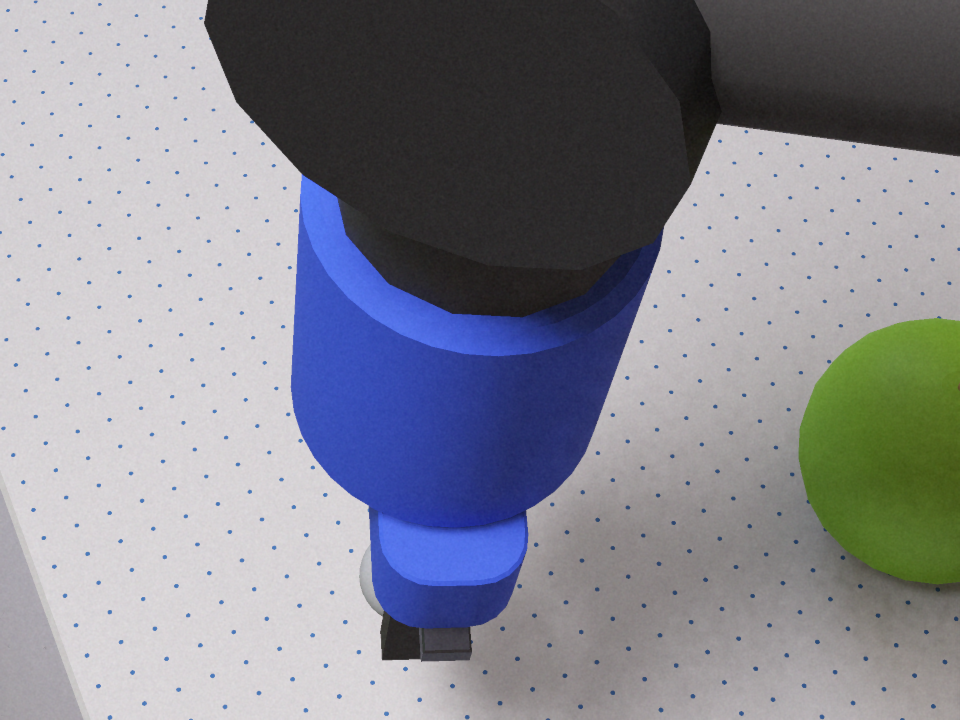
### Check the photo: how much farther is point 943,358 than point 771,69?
~12.4 inches

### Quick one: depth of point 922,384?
~21.6 inches

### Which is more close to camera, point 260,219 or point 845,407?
point 845,407

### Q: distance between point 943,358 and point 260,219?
~9.8 inches

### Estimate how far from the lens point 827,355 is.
~25.2 inches

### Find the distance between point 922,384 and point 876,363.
~0.6 inches

